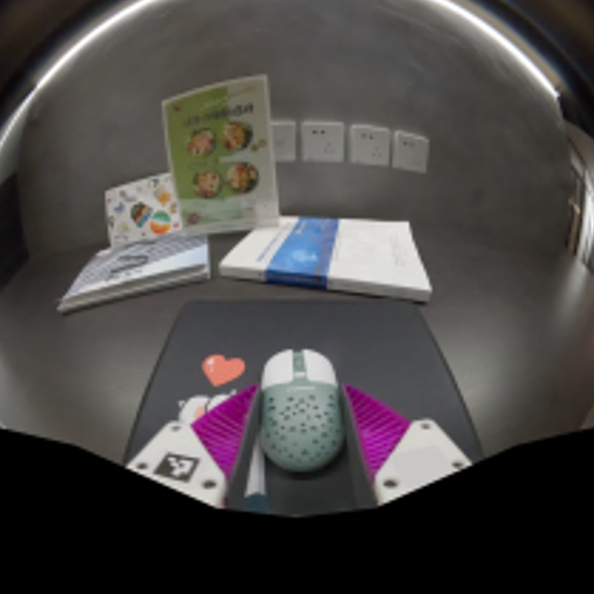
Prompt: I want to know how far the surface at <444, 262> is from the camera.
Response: The depth is 39.2 cm.

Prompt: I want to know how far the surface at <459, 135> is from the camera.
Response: The depth is 38.7 cm.

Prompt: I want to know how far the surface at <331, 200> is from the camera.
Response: The depth is 50.2 cm.

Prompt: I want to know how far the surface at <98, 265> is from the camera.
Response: The depth is 37.9 cm.

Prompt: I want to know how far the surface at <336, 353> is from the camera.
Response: The depth is 22.9 cm.

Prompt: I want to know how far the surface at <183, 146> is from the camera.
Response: The depth is 35.8 cm.

